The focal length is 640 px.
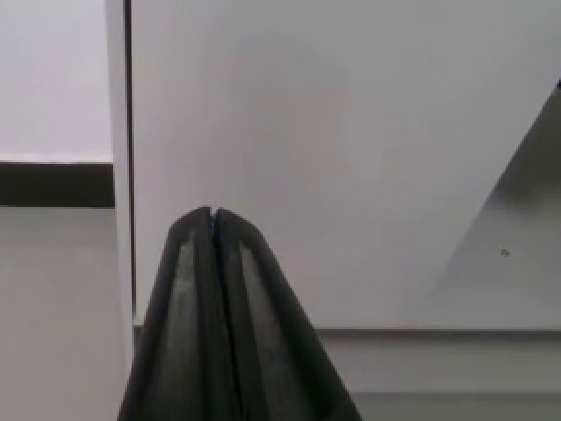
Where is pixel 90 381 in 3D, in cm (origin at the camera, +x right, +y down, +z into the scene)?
(-17.4, 15.7, 55.9)

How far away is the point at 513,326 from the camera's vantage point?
20.93 inches

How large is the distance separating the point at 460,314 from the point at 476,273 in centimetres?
4.3

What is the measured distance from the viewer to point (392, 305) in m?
0.497

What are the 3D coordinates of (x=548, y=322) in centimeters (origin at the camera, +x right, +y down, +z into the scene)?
(20.5, 8.9, 53.6)

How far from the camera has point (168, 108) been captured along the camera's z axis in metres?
0.334

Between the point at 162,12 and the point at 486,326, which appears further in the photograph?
the point at 486,326

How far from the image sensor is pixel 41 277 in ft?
2.023

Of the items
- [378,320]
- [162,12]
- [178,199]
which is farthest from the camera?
[378,320]

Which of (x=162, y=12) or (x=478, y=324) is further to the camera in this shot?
(x=478, y=324)

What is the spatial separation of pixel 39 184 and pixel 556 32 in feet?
1.641

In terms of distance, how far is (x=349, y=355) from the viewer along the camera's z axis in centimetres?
61.6

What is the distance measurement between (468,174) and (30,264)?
0.435 metres

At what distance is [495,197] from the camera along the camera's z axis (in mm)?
609

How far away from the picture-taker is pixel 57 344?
57.4cm

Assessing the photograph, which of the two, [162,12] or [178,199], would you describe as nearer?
[162,12]

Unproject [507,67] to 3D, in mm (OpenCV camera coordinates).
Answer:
(109, -70, 345)

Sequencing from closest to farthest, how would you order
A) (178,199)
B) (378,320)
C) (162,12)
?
(162,12)
(178,199)
(378,320)

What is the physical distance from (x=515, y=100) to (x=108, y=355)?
405 mm

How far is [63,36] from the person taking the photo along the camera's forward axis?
1.807 ft

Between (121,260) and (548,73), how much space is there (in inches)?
10.44

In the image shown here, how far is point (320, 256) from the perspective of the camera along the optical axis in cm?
44.5

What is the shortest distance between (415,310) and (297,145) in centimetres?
20.0
